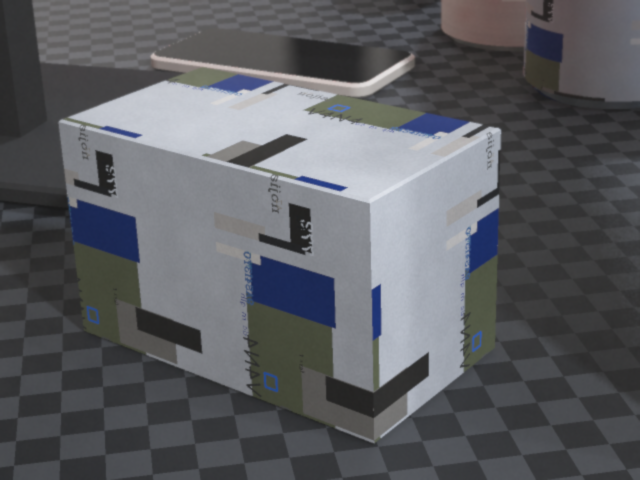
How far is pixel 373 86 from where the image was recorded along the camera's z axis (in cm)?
68.9

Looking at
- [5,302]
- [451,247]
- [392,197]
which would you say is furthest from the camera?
[5,302]

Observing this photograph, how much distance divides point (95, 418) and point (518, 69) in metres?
0.396

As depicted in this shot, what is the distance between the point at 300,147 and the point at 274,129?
1.9 cm

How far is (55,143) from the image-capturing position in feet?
1.999

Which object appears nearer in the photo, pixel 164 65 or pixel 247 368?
pixel 247 368

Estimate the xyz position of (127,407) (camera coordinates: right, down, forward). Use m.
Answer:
(-0.061, 0.053, 0.412)

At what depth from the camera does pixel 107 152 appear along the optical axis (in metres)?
0.416

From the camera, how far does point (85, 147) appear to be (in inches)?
16.63

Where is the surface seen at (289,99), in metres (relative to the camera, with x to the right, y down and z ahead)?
(-0.010, -0.047, 0.437)

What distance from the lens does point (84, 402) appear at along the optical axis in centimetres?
41.6

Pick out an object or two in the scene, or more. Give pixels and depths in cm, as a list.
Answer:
- box (288, 241): 38.0 cm

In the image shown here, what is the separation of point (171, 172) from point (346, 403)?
0.292 feet

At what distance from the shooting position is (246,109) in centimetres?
42.9

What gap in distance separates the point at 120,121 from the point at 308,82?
28.3 centimetres

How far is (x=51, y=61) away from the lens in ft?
2.523

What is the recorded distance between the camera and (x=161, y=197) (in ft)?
1.338
